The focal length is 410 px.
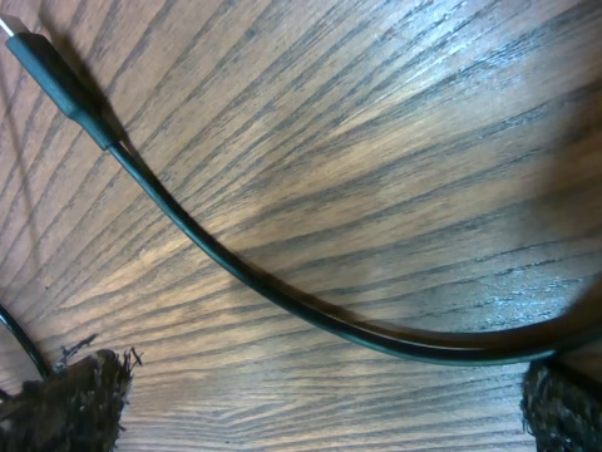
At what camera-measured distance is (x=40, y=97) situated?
0.135 metres

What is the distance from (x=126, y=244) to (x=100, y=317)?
0.182 feet

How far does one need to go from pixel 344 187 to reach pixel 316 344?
53 mm

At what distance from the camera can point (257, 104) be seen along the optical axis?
0.312 ft

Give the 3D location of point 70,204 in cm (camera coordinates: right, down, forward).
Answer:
(-8.4, -0.8, 15.5)

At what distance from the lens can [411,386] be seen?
11.0 cm

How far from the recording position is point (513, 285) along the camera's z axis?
8.3 centimetres

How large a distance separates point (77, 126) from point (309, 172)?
0.270 ft

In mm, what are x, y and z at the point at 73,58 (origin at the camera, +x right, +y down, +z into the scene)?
(-64, -47, 119)

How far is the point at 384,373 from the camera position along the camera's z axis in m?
0.113

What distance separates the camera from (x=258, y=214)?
0.110 metres

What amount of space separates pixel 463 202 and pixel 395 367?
0.053 m

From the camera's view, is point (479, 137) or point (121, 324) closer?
point (479, 137)

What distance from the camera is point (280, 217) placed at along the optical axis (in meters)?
0.107

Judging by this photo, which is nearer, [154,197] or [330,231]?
[330,231]

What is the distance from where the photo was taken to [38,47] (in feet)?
0.375
